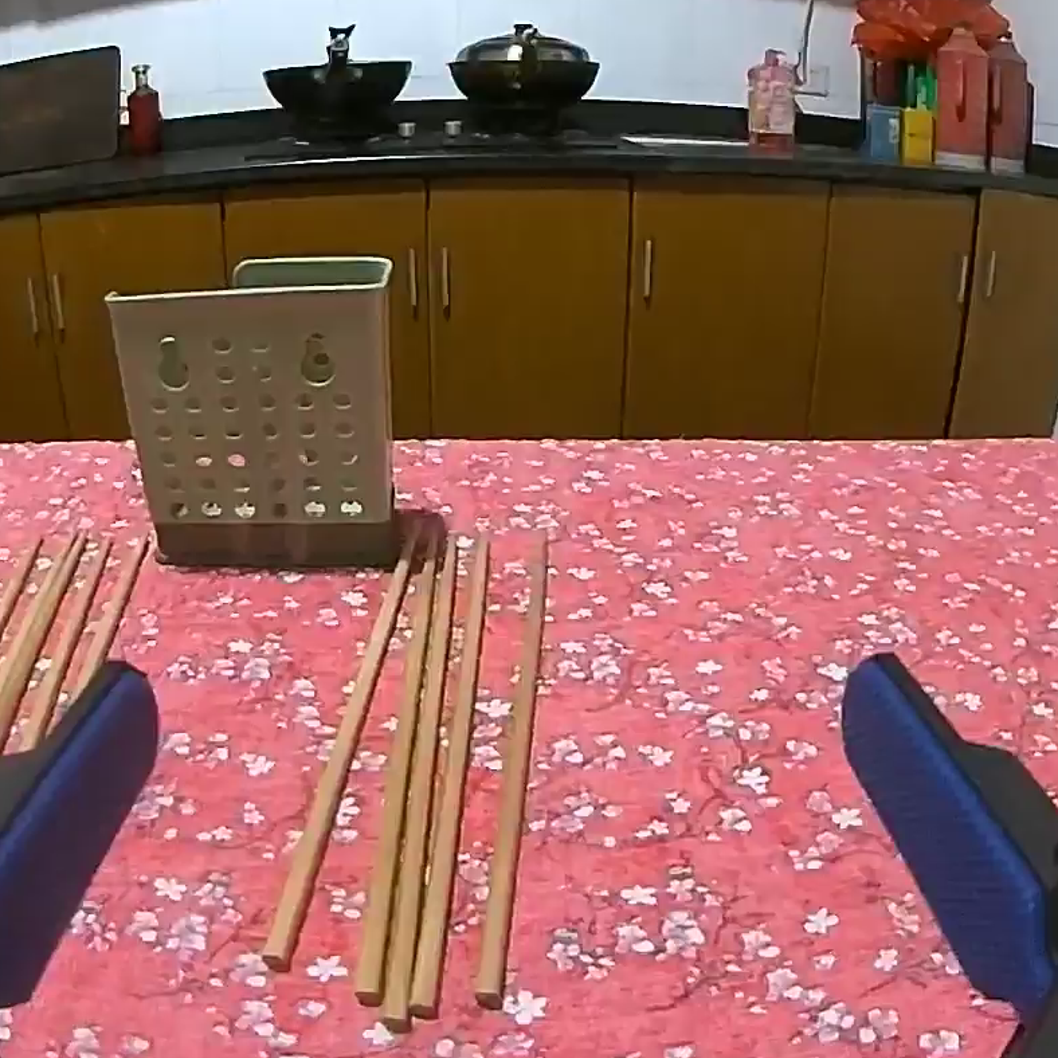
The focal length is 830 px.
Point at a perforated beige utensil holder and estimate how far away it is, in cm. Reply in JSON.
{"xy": [257, 391], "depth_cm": 37.1}
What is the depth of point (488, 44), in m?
1.589
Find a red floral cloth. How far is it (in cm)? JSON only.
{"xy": [735, 1045], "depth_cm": 17.5}
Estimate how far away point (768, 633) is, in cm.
35.6
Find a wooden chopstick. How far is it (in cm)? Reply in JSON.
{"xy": [309, 851], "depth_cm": 23.8}
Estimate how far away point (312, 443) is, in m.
0.385
